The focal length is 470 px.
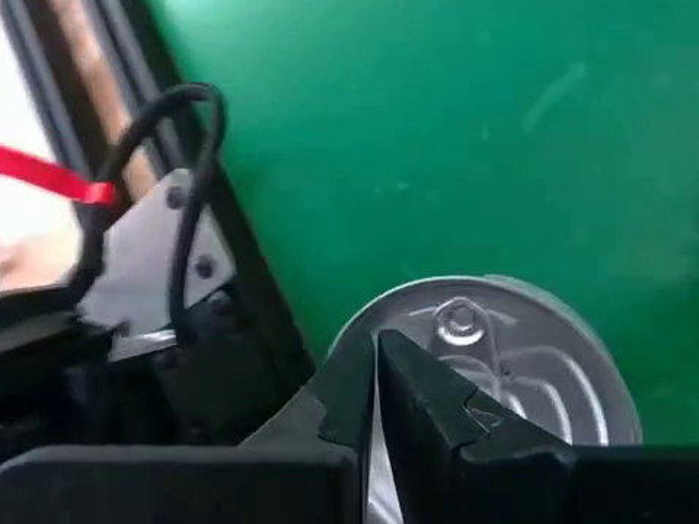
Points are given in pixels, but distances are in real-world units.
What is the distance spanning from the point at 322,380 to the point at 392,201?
10.6 cm

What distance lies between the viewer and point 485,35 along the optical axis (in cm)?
15.5

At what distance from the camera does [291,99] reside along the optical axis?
0.621ft

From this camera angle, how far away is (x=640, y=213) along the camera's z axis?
13.9 cm

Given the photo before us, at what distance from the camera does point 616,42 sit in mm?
139

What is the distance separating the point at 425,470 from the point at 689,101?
0.421 ft

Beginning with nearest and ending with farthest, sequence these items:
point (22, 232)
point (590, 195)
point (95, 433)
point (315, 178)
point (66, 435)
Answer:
point (66, 435)
point (95, 433)
point (590, 195)
point (315, 178)
point (22, 232)

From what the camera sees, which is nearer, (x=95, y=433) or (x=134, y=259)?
(x=95, y=433)

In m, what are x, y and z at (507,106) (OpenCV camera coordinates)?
(0.050, -0.050, 0.153)

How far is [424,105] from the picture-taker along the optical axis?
0.165 meters

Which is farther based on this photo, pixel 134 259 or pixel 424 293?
pixel 134 259

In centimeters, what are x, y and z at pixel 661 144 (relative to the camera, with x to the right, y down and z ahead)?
(8.8, -3.3, 13.6)

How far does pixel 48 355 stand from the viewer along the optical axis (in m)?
0.094

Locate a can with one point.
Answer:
(488, 382)

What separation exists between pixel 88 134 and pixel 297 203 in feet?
0.408

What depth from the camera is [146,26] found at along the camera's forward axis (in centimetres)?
21.6

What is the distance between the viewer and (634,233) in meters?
0.140

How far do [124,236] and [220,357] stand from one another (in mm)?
84
